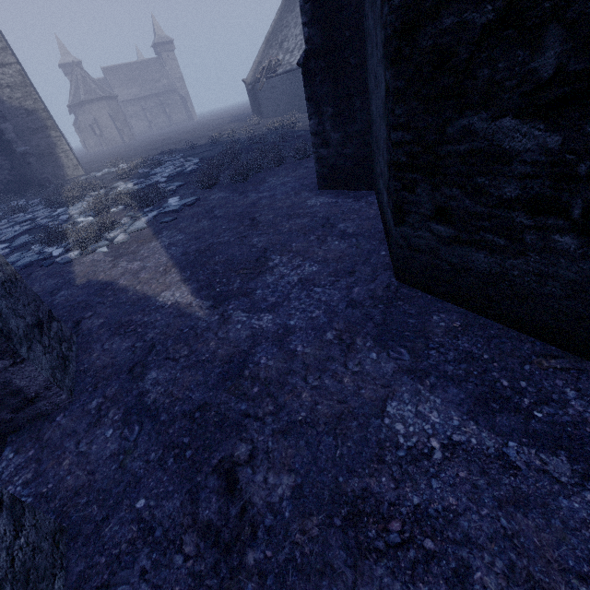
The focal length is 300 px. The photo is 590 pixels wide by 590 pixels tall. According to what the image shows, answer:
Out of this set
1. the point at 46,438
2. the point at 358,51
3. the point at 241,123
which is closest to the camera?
the point at 46,438

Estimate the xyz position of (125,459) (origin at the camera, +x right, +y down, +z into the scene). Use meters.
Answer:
(-1.24, 1.21, 2.16)

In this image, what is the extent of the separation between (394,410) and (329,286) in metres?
1.65

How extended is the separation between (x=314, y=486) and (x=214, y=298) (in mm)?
2511

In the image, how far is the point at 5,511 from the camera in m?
1.53

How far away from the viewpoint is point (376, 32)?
2.77 m

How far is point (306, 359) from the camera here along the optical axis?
2564mm

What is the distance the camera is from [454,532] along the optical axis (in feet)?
4.76

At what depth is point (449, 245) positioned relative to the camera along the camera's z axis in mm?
2422

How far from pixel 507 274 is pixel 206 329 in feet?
9.11

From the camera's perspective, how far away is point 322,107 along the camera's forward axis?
5281 mm

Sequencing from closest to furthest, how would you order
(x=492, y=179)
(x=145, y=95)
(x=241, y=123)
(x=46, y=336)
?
(x=492, y=179) → (x=46, y=336) → (x=241, y=123) → (x=145, y=95)

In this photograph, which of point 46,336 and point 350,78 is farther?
point 350,78

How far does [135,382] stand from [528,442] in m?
3.07

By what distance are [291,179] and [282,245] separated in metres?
3.76

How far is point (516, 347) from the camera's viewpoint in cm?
221

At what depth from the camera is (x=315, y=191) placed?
632cm

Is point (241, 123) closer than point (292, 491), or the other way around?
point (292, 491)

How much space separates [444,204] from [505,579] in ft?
7.20

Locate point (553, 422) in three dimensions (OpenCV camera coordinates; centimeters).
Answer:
(153, 76, 175)

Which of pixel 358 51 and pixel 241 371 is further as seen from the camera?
pixel 358 51

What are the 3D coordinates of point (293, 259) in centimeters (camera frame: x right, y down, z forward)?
(-2, -49, 407)

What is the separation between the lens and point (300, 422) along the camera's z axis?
6.88 ft
